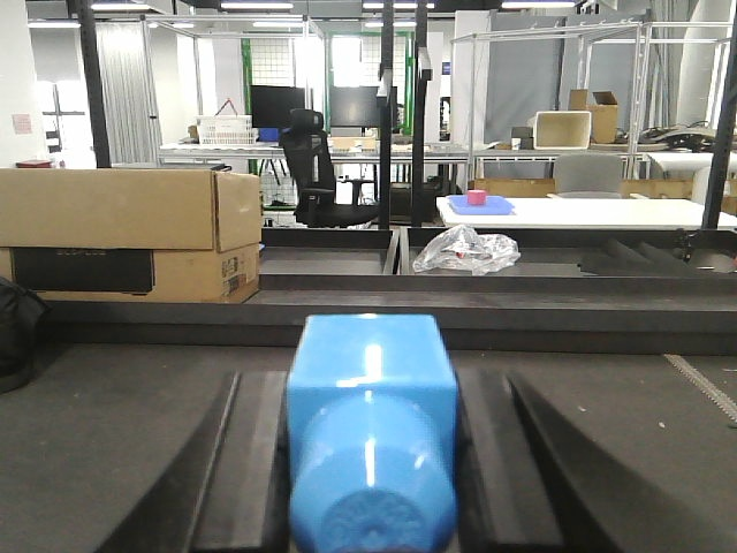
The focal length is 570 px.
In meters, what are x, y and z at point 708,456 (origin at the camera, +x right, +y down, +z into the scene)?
(0.405, 0.236, 0.673)

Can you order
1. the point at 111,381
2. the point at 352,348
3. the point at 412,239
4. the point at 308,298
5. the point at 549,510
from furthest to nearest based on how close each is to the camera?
the point at 412,239 → the point at 308,298 → the point at 111,381 → the point at 352,348 → the point at 549,510

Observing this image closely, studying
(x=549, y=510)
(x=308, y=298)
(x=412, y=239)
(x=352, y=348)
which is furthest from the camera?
(x=412, y=239)

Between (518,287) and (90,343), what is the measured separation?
799 mm

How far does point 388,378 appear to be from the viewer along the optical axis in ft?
0.303

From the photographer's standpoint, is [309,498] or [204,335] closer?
[309,498]

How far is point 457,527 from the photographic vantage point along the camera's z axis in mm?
87

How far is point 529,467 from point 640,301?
113.9 cm

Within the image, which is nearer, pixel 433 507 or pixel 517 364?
pixel 433 507

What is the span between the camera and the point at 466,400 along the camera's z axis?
9.4cm

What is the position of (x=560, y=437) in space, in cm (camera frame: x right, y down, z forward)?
(2.9, 2.7, 8.4)

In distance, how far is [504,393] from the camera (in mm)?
96

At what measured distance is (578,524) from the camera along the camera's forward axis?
0.068 metres

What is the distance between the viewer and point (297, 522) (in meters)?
0.079

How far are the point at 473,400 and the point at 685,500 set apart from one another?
649 millimetres

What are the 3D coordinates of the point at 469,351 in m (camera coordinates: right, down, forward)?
(0.173, 0.158, 0.949)

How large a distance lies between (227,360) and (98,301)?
26.3 cm

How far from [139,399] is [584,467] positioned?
0.839 m

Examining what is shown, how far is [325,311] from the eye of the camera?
95.4 centimetres

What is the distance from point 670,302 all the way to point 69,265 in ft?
3.606

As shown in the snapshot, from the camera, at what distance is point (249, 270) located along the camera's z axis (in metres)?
1.120

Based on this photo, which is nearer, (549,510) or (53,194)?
(549,510)

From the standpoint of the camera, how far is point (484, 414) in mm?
92
